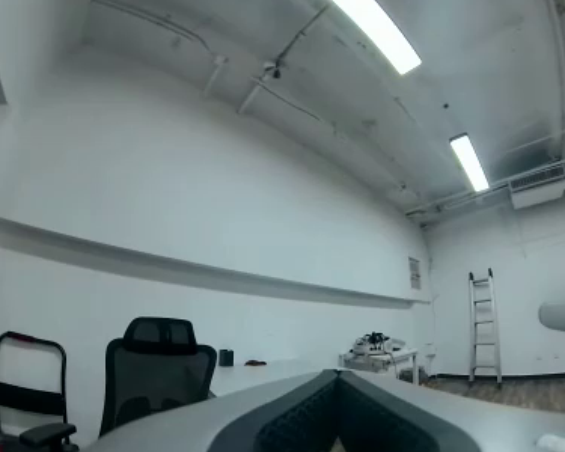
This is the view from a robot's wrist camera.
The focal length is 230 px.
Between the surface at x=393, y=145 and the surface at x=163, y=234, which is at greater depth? The surface at x=393, y=145.
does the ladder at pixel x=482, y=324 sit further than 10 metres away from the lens Nope.
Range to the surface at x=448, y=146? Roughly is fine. 5.3 metres.
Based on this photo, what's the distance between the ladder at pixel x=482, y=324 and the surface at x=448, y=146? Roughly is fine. 6.6 metres.
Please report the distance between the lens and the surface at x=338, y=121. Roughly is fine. 5.3 metres.
